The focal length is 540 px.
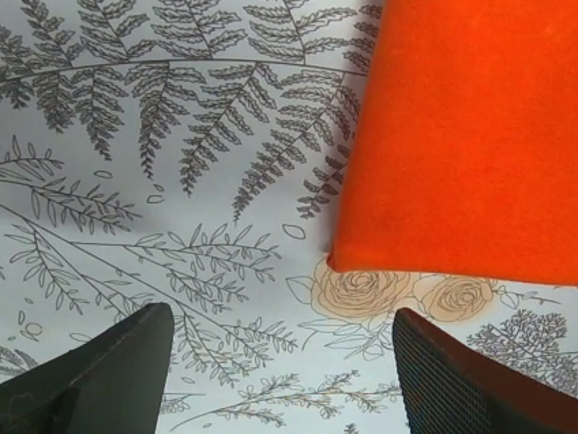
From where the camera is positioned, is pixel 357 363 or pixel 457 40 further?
pixel 357 363

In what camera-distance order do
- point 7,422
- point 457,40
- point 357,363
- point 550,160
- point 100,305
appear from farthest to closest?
point 357,363 > point 100,305 > point 550,160 > point 457,40 > point 7,422

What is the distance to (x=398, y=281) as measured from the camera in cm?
19.8

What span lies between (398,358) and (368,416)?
12.2 cm

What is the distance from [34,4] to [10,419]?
0.334ft

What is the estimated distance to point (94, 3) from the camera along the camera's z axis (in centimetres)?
13.2

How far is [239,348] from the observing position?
0.683ft

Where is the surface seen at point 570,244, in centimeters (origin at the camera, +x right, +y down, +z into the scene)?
(9.3, 0.9, 17.6)

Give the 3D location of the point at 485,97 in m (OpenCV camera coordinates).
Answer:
(0.053, -0.032, 0.146)

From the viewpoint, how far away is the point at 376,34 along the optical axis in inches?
5.71

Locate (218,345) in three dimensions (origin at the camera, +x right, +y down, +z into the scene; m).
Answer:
(-0.027, 0.050, 0.206)

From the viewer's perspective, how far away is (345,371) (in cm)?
22.5

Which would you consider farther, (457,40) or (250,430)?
(250,430)

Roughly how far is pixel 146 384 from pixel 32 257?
74mm

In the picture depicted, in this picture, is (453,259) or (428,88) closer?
(428,88)

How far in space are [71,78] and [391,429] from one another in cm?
21.0

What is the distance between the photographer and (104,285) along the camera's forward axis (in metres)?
0.182

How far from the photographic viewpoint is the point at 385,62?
0.137 metres

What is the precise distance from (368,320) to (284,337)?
0.034m

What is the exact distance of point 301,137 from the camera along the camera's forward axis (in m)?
0.159

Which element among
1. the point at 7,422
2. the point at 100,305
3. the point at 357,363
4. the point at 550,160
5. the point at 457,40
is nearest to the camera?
the point at 7,422

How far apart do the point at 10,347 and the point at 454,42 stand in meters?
0.180

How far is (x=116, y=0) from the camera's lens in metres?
0.132
